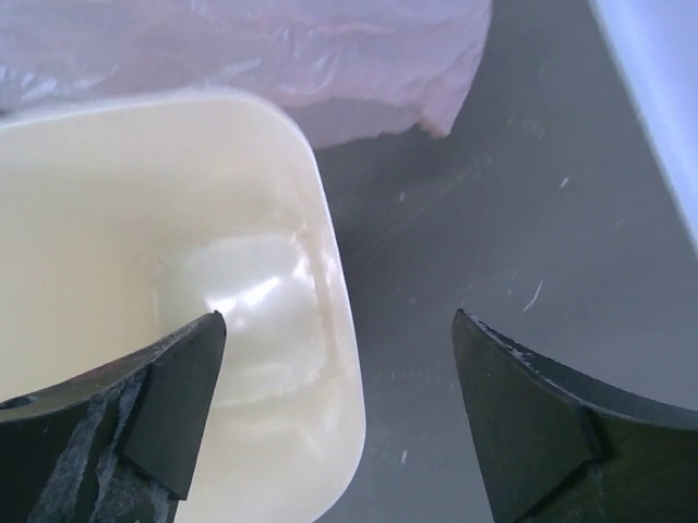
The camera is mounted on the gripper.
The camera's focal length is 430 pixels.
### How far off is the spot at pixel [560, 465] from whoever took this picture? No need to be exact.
Maybe 8 centimetres.

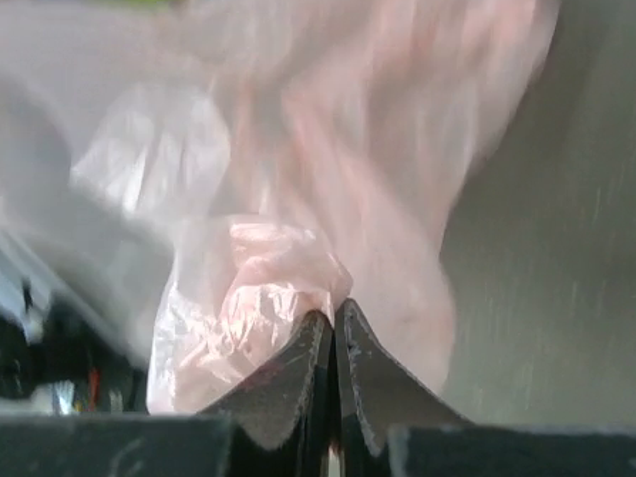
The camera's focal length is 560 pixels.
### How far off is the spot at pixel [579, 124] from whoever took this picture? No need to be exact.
Maybe 34 centimetres.

